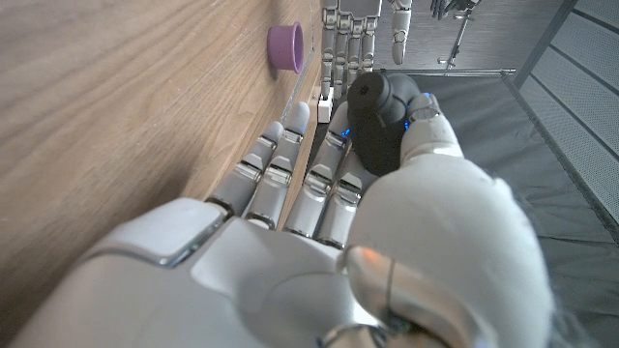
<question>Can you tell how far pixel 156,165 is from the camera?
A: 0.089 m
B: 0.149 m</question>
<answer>B</answer>
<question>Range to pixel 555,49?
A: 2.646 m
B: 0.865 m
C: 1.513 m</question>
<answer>C</answer>
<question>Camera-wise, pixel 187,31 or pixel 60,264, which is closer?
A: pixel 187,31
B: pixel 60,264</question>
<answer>B</answer>
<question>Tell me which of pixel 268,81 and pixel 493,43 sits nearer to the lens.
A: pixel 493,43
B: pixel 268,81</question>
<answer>B</answer>
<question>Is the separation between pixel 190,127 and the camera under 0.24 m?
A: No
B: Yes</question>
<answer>B</answer>
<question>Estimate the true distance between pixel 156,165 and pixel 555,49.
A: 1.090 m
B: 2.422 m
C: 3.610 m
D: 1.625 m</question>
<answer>B</answer>
